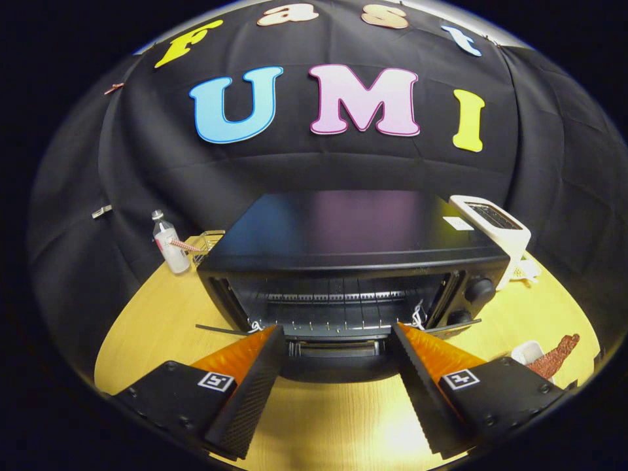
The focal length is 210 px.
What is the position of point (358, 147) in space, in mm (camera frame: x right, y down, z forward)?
(137, -328, 629)

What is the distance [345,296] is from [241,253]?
188 millimetres

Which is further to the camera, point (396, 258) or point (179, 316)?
point (179, 316)

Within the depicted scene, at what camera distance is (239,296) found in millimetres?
230

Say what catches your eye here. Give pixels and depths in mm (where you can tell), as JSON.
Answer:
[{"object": "toaster oven", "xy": [350, 261], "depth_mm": 174}, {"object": "wooden table", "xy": [160, 326]}, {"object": "wire rack", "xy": [337, 297]}, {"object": "small white dish", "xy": [526, 352]}, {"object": "reddish-brown strip", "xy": [556, 356]}]

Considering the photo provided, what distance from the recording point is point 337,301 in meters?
0.312

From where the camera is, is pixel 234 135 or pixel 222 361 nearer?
pixel 222 361

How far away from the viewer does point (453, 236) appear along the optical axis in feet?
0.638

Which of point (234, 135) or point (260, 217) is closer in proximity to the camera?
point (260, 217)

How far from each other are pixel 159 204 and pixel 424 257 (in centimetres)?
85.2

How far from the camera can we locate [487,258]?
6.25 inches

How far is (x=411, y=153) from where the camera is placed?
0.627 metres

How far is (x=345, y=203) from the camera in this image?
293mm

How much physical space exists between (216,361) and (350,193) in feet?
0.998

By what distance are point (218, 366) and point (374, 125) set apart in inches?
29.25

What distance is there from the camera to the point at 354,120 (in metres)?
0.583

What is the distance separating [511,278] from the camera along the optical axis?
0.306 metres

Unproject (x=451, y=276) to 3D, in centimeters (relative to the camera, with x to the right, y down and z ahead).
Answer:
(13.9, 4.7, 18.2)
